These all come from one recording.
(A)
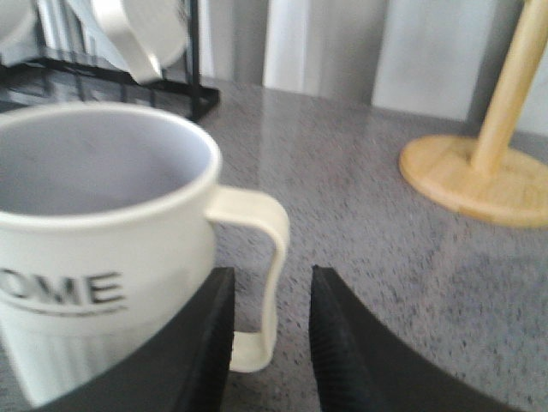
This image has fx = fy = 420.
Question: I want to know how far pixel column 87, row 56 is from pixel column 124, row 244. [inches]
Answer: 20 inches

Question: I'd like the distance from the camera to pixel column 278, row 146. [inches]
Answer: 15 inches

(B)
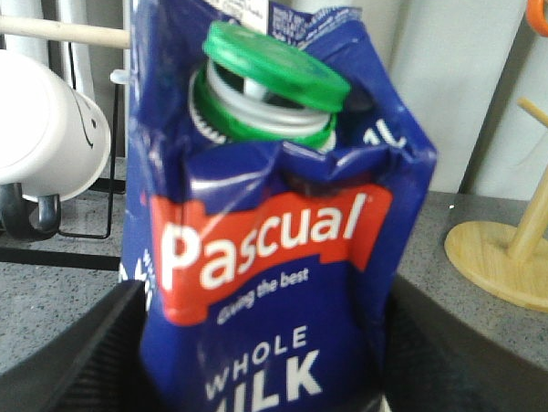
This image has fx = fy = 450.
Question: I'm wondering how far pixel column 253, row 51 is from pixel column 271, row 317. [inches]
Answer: 2 inches

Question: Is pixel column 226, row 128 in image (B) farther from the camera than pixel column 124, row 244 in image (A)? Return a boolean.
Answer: False

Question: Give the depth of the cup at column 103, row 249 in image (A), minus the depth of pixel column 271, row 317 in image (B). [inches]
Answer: 1 inch

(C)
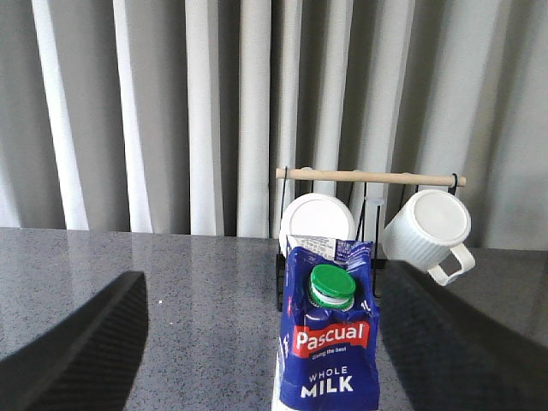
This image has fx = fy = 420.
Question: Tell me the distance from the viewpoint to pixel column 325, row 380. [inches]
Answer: 11 inches

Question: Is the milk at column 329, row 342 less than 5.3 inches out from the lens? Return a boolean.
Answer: False

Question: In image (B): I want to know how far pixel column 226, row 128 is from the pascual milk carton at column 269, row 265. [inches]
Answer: 1 inch

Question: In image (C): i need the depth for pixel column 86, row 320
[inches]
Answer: 3 inches

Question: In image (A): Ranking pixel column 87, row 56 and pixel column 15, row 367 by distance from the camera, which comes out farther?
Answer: Pixel column 87, row 56

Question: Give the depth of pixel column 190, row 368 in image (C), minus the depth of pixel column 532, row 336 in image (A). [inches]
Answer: 9 inches

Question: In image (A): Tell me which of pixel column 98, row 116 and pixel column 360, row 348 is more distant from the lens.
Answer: Pixel column 98, row 116

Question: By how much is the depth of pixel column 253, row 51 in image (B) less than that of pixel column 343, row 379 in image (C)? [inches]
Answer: 8 inches

